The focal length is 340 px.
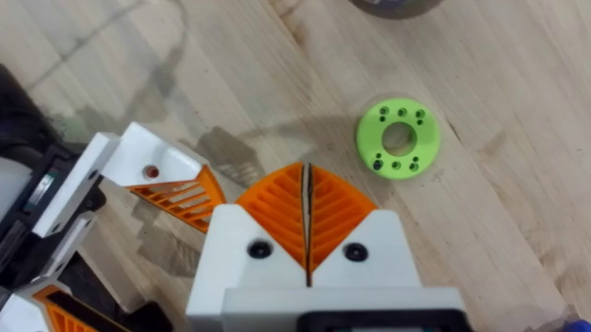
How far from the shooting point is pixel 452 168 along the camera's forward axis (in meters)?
0.385

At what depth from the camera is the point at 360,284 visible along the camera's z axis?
0.106m

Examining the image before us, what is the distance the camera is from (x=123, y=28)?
37.5cm

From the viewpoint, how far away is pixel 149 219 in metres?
0.400

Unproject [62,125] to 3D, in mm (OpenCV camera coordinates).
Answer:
(-274, -41, 389)

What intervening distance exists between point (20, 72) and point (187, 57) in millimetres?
193

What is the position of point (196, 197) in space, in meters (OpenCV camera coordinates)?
(-0.069, 0.025, 0.226)

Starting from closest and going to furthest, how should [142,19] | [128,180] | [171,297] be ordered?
[128,180], [142,19], [171,297]

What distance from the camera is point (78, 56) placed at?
0.380m

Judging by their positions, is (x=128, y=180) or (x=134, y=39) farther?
(x=134, y=39)

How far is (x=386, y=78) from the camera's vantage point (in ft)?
1.230

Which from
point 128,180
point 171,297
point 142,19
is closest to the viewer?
point 128,180

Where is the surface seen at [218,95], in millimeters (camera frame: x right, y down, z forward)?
(-91, -74, 381)

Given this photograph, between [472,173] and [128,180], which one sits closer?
[128,180]

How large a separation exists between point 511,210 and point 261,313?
392 millimetres

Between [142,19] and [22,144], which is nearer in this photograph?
[22,144]

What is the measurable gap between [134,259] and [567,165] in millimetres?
516

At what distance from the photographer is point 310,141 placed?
0.385 m

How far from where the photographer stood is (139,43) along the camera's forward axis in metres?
0.376

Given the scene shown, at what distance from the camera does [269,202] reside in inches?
5.87

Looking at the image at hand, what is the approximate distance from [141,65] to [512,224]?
18.15 inches

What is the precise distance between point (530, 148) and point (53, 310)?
1.525 ft

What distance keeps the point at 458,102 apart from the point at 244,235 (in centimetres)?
33.3
